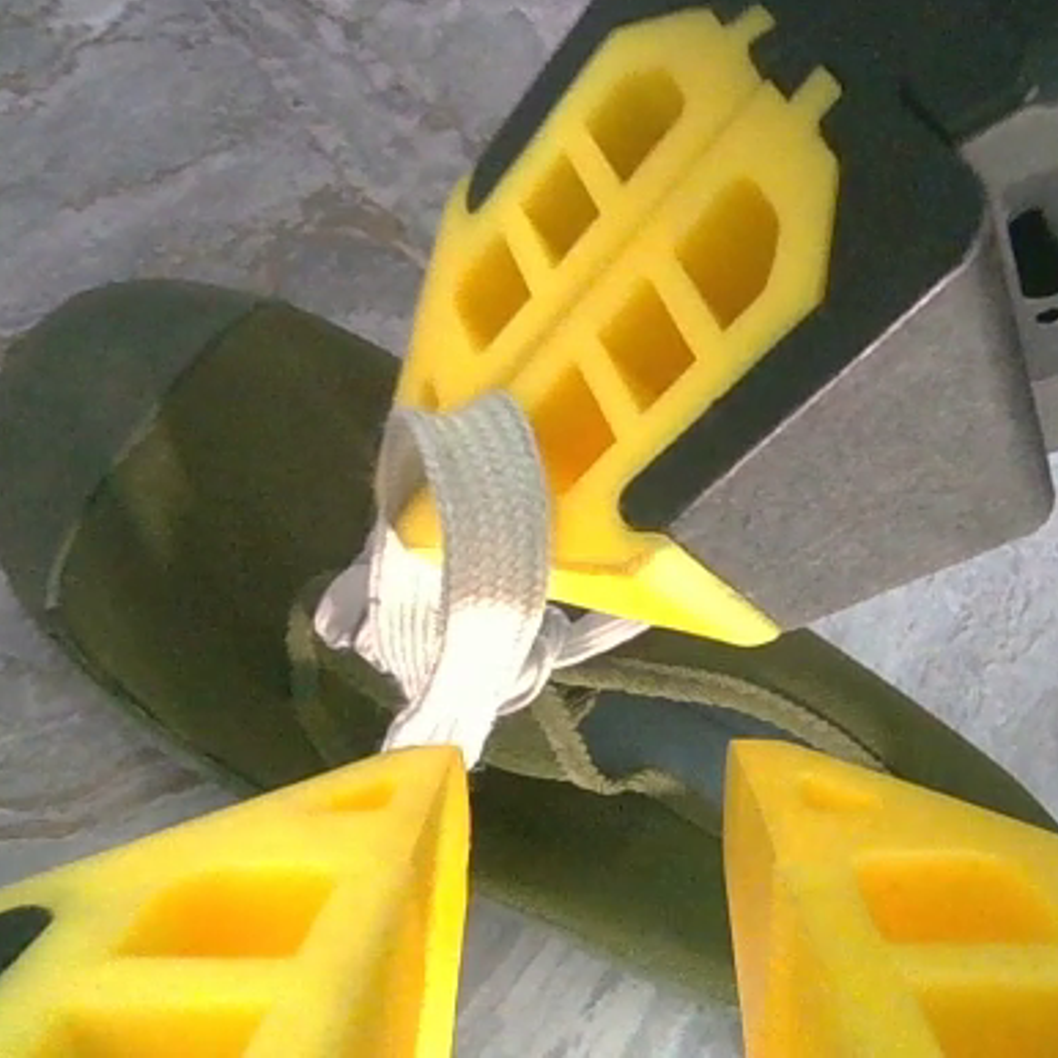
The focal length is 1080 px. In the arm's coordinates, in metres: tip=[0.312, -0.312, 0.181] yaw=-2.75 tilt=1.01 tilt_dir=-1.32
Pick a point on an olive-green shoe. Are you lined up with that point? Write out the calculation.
Olive-green shoe: pixel (179, 434)
Going straight down, the gripper lands at: (443, 954)
Offset right in the image ≈ -0.067 m
Offset up in the image ≈ 0.097 m
Image right, in the arm's axes = (cos(yaw), sin(yaw)) = (cos(-2.75), sin(-2.75)) = (-0.924, -0.382)
Image up, in the arm's axes = (-sin(yaw), cos(yaw)) = (0.382, -0.924)
Move = offset right · image right + offset up · image up = -0.067 · (-0.924, -0.382) + 0.097 · (0.382, -0.924) = (0.099, -0.064) m
New position = tip + move = (0.312, -0.312) + (0.099, -0.064) = (0.411, -0.376) m
Length of the move = √(0.099² + (-0.064)²) = 0.118 m
Lined up (within 0.02 m)? 0.118 ≥ 0.02, so no
